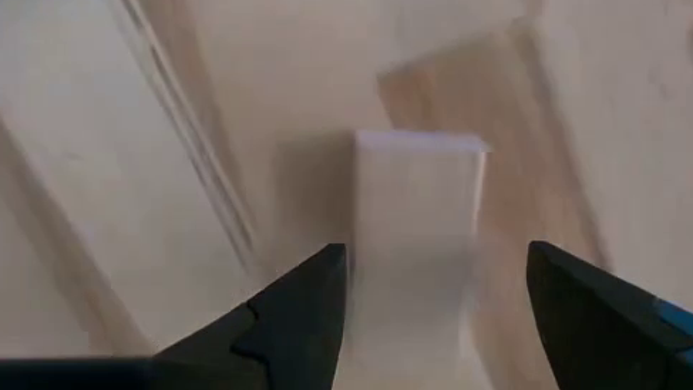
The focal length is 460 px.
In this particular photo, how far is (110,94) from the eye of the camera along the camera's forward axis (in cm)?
11.7

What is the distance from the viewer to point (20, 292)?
135 mm

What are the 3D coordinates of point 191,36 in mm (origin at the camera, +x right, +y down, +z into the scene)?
(-36, -37, 111)

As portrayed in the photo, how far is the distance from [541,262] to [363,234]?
42mm

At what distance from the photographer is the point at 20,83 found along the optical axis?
0.12 metres

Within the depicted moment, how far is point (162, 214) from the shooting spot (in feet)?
0.41

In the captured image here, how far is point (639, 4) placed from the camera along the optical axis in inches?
3.93

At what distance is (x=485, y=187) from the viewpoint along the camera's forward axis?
0.12m

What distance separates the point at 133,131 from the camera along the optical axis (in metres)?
0.12

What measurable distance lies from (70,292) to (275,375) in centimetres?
9.5

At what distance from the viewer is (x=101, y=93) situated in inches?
4.59

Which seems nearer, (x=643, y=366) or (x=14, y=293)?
(x=643, y=366)

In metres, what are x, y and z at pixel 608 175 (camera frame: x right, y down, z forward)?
(0.068, -0.005, 0.113)

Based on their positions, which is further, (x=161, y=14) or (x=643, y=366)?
(x=161, y=14)

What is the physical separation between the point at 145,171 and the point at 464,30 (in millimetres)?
86

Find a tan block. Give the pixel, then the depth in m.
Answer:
(419, 229), 0.113 m

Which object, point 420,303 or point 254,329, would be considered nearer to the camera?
point 254,329
